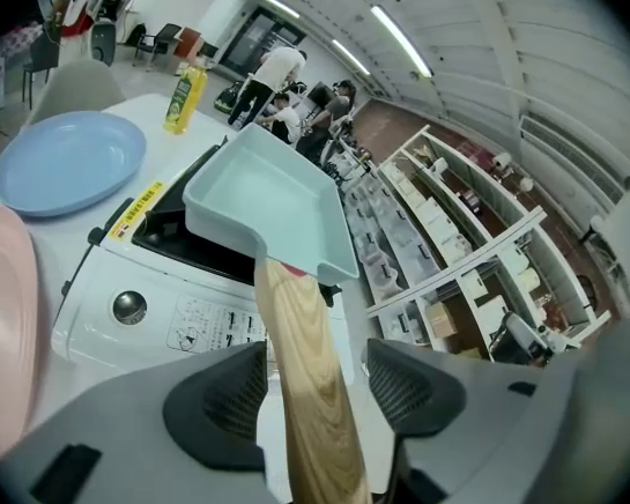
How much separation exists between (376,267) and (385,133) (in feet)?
12.268

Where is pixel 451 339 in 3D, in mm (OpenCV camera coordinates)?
(1457, 916, 1432)

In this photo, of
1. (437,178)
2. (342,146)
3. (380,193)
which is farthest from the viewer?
(342,146)

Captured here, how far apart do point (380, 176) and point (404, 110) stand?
288.2 centimetres

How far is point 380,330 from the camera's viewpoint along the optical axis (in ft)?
5.893

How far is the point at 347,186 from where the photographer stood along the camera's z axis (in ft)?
9.515

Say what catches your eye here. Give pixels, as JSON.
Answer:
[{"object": "yellow bottle", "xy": [186, 97]}, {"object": "white portable stove", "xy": [147, 299]}, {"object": "blue plate", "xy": [65, 161]}, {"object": "pale teal rectangular pan", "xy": [258, 195]}]

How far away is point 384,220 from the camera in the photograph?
197.9 centimetres

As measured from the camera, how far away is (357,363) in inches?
51.55

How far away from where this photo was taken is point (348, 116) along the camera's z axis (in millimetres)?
1967

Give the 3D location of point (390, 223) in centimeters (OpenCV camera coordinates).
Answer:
(86.0, -33.3, 189.8)

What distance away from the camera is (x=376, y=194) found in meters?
2.178

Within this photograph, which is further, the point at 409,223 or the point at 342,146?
the point at 342,146

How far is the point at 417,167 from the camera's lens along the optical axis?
1.999 m

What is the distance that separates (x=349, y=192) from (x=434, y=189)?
1255mm

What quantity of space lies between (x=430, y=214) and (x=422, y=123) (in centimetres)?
284.9

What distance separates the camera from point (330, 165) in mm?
3076

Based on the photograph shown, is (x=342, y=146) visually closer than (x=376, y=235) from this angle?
No
